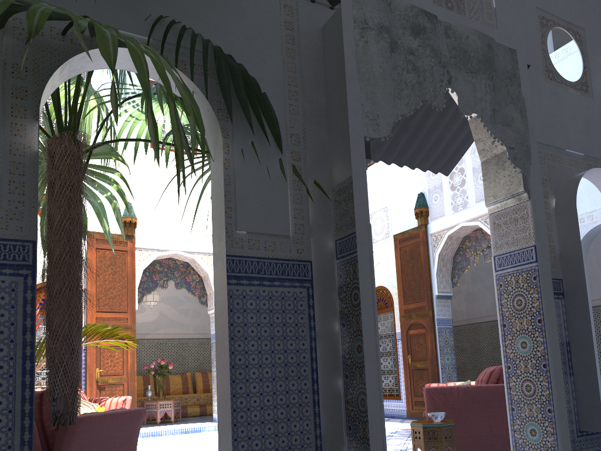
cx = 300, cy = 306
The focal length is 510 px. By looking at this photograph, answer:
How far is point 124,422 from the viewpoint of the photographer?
2.65m

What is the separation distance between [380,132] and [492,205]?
39.8 inches

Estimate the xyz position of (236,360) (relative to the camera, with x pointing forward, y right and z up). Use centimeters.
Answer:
(210, -26, -22)

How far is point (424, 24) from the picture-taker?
8.20 ft

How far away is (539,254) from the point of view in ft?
8.85

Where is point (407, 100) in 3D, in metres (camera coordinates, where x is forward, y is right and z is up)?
(2.38, 0.49, 0.96)

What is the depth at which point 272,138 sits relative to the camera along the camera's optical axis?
2.33 metres

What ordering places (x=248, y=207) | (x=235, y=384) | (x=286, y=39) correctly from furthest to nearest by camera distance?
1. (x=286, y=39)
2. (x=248, y=207)
3. (x=235, y=384)

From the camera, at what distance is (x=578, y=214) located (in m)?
4.91

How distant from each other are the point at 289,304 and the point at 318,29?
1420 millimetres

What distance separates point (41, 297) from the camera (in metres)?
5.99

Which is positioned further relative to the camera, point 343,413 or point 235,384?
point 343,413

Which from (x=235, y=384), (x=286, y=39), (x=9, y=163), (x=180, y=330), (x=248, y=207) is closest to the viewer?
(x=9, y=163)

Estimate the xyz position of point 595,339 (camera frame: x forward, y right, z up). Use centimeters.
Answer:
(491, 282, -31)

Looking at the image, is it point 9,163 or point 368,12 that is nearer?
point 9,163

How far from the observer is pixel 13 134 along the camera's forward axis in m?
1.81

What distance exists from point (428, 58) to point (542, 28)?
161cm

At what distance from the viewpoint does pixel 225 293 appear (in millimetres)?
1977

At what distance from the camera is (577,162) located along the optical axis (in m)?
3.49

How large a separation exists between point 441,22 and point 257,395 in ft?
6.71

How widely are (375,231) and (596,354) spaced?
3.63 m

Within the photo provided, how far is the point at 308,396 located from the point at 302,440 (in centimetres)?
19

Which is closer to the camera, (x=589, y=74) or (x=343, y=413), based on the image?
(x=343, y=413)
